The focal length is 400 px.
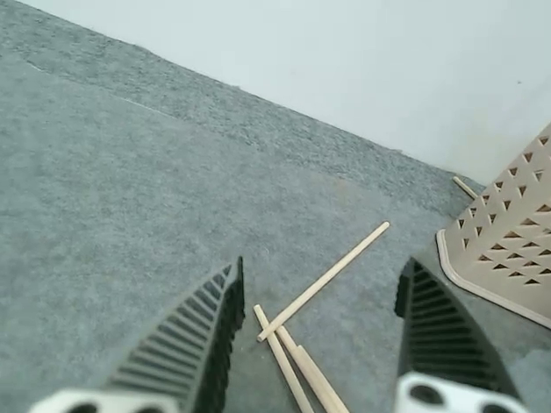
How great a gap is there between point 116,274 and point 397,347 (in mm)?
164

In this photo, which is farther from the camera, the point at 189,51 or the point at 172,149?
the point at 189,51

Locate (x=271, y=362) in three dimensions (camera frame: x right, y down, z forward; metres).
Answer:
(-0.002, 0.077, 0.196)

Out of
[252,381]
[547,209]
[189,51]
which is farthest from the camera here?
[189,51]

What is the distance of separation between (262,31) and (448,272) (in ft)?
0.887

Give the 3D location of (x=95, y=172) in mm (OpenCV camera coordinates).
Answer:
(-100, -19, 220)

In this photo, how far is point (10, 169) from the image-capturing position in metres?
0.200

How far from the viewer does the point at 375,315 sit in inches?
9.62

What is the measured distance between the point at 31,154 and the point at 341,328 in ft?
0.638

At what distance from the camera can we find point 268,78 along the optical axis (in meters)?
0.410

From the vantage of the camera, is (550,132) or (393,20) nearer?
(550,132)

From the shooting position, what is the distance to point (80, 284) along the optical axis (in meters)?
0.181

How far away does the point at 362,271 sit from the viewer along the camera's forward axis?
259 mm

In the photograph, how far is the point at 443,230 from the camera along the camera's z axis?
33.8 centimetres

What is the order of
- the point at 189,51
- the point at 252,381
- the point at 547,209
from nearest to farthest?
the point at 252,381 < the point at 547,209 < the point at 189,51

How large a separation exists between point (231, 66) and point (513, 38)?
0.931 feet

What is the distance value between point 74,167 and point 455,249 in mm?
278

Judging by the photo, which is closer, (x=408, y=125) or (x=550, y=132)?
(x=550, y=132)

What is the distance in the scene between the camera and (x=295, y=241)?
0.814 ft

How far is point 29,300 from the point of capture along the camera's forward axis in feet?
0.551

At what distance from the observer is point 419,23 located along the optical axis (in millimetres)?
394

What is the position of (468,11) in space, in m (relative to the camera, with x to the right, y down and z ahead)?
(0.185, -0.188, 0.385)

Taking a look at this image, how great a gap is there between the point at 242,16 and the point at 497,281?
1.028ft
